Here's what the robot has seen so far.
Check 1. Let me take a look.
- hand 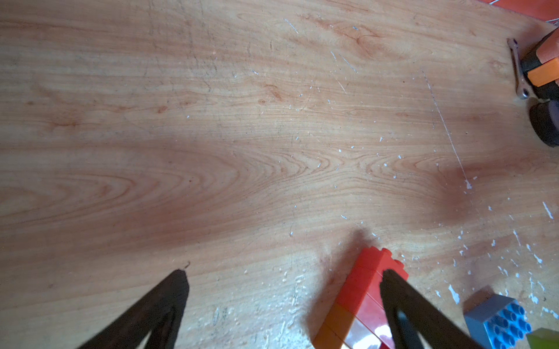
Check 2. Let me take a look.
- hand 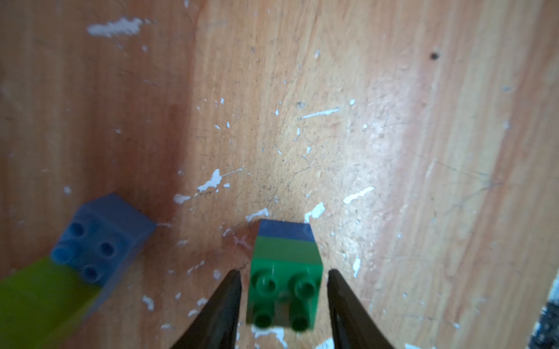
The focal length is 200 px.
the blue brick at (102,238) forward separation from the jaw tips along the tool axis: 10 mm
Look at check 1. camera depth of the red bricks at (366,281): 171 mm
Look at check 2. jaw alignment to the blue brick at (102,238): 90 mm to the left, then 15 mm up
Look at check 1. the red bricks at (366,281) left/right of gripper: right
